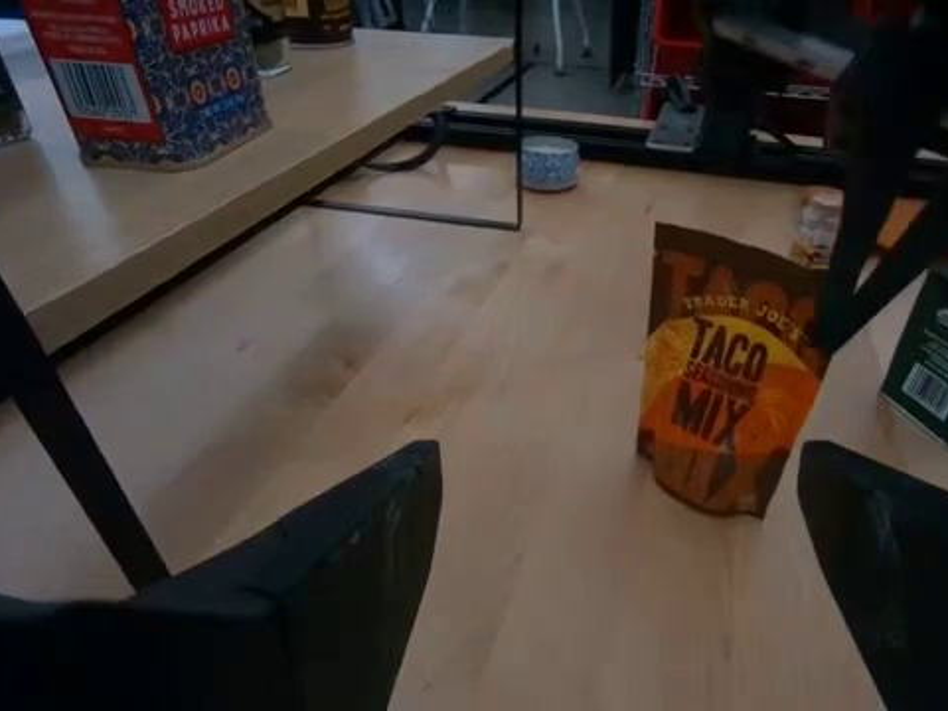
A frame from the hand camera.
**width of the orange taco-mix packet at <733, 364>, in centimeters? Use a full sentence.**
Measured across, the orange taco-mix packet at <733, 364> comes to 7.2 centimeters.

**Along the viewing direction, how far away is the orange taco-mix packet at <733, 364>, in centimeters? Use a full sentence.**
From the viewpoint of this photo, the orange taco-mix packet at <733, 364> is 24.3 centimeters away.

